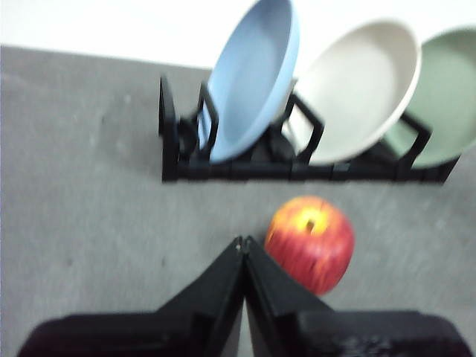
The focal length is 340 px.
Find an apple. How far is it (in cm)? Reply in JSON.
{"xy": [309, 237], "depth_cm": 25.9}
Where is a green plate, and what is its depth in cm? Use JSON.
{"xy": [443, 100], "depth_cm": 48.7}
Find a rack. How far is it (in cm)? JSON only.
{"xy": [271, 159], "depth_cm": 45.5}
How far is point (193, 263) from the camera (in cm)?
29.4
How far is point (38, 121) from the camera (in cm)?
43.9
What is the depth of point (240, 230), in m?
0.34
